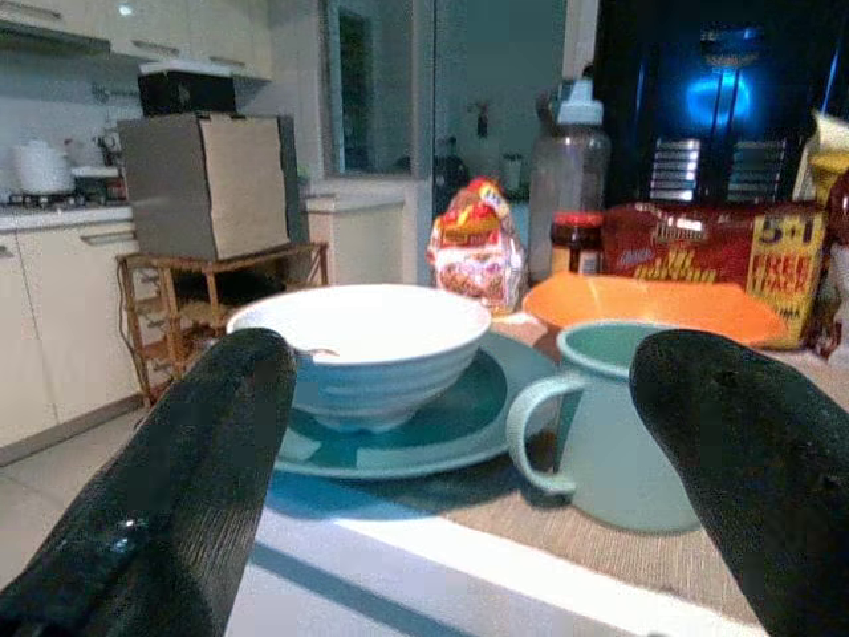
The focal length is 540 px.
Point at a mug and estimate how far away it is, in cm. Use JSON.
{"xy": [617, 477], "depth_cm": 23.9}
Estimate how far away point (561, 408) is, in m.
0.259
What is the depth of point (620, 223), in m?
0.513
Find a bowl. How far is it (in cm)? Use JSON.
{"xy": [567, 299], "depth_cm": 47.7}
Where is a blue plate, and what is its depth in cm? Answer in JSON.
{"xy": [455, 431], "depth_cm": 31.7}
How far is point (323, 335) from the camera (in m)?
0.379
